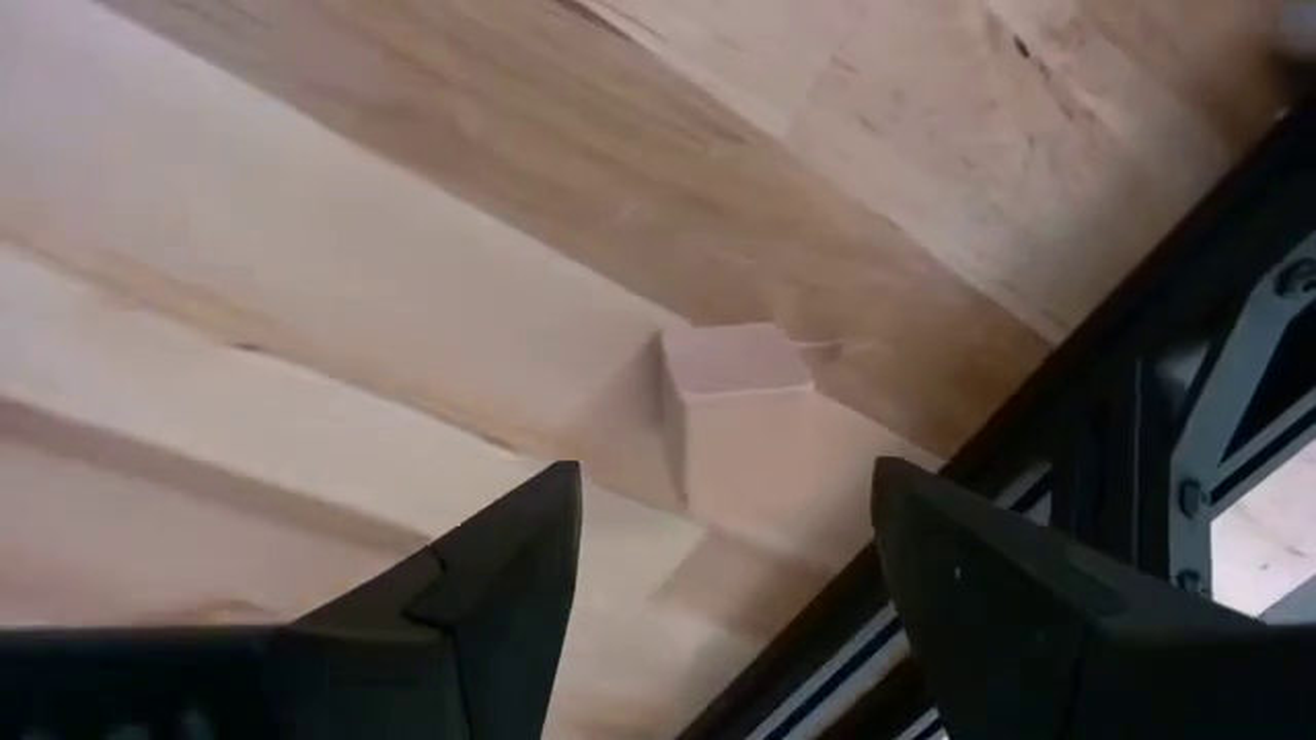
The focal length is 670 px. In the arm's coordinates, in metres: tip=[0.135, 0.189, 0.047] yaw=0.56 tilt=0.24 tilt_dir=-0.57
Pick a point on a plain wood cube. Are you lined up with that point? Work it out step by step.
Plain wood cube: at (737, 401)
Going straight down, the gripper lands at: (689, 313)
Error right in the image ≈ 0.008 m
Error up in the image ≈ -0.008 m
Image right, in the arm's axes = (cos(yaw), sin(yaw)) = (cos(0.56), sin(0.56)) = (0.847, 0.531)
Image up, in the arm's axes = (-sin(yaw), cos(yaw)) = (-0.531, 0.847)
Move = error right × image right + error up × image up = 0.008 × (0.847, 0.531) + (-0.008) × (-0.531, 0.847) = (0.011, -0.003) m
Goal = tip + move = (0.135, 0.189) + (0.011, -0.003) = (0.146, 0.186) m
Length of the move = √(0.011² + (-0.003)²) = 0.011 m
Lined up (within 0.02 m)? 0.011 < 0.02, so yes
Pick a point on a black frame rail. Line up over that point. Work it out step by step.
Black frame rail: at (1152, 473)
Going straight down, the gripper lands at: (689, 313)
Error right in the image ≈ 0.098 m
Error up in the image ≈ -0.024 m
Image right, in the arm's axes = (cos(yaw), sin(yaw)) = (cos(0.56), sin(0.56)) = (0.847, 0.531)
Image up, in the arm's axes = (-sin(yaw), cos(yaw)) = (-0.531, 0.847)
Move = error right × image right + error up × image up = 0.098 × (0.847, 0.531) + (-0.024) × (-0.531, 0.847) = (0.096, 0.032) m
Goal = tip + move = (0.135, 0.189) + (0.096, 0.032) = (0.231, 0.221) m
Length of the move = √(0.096² + 0.032²) = 0.101 m
Lined up before the move (within 0.02 m)? 0.101 ≥ 0.02, so no
